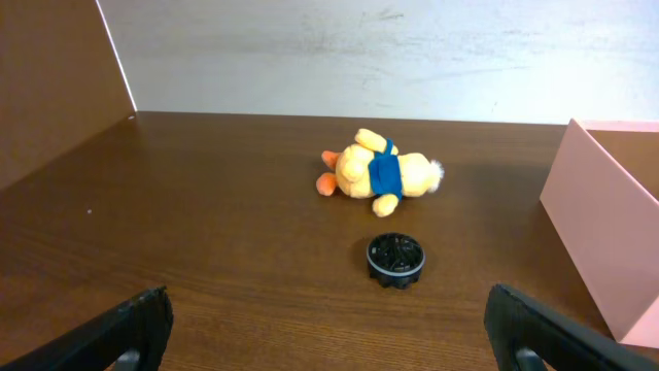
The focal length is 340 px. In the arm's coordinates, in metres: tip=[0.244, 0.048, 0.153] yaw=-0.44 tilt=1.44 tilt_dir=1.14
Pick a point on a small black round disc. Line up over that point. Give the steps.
Small black round disc: pixel (394, 251)
Spot straight below the gripper: below the picture
Error right in the picture ≈ 0.053 m
Error up in the picture ≈ 0.162 m
Picture right, in the arm's axes = (cos(yaw), sin(yaw)) = (cos(-0.44), sin(-0.44)) = (0.905, -0.426)
Picture up, in the arm's axes = (-sin(yaw), cos(yaw)) = (0.426, 0.905)
Move = error right × picture right + error up × picture up = 0.053 × (0.905, -0.426) + 0.162 × (0.426, 0.905) = (0.117, 0.124) m
Target = tip + move = (0.244, 0.048) + (0.117, 0.124) = (0.361, 0.172) m
Length of the move = √(0.117² + 0.124²) = 0.170 m
Already lined up (within 0.02 m)? 0.170 ≥ 0.02, so no
